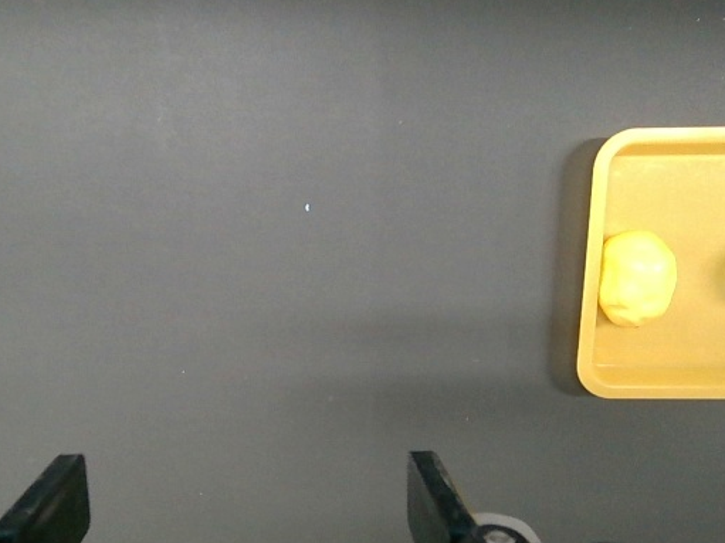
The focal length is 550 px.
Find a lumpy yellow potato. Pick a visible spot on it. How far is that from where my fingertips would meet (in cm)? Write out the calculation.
Where the fingertips would meet: at (249, 488), depth: about 16.4 cm
Lumpy yellow potato: at (637, 260), depth: about 51.1 cm
Ahead = object depth - fingertip depth = 51.1 - 16.4 = 34.7 cm
Right of the fingertips: about 34.2 cm
Down from the fingertips: about -8.2 cm
Total distance = sqrt(ahead^2 + right^2 + down^2) = sqrt(34.7^2 + 34.2^2 + (-8.2)^2) = 49.4 cm
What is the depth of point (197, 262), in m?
0.571
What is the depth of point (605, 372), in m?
0.558
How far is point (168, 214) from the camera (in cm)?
56.5
